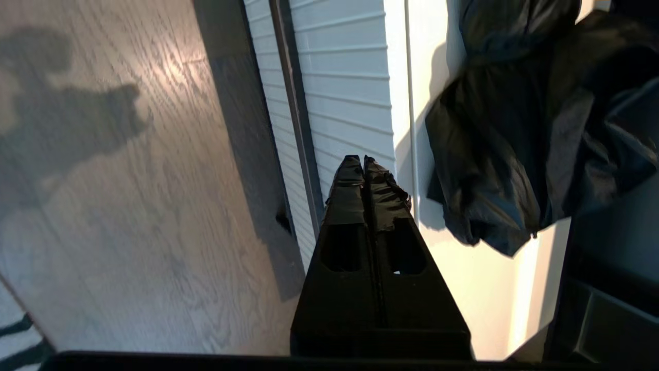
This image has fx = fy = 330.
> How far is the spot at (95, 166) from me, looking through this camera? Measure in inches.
Roughly 20.4 in
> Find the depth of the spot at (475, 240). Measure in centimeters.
Roughly 26.2 cm
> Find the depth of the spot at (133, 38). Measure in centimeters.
Roughly 49.5 cm
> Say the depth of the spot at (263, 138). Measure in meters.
Roughly 0.644 m
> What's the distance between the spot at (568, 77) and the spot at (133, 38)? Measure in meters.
Roughly 0.554 m
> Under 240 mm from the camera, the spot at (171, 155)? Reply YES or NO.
NO
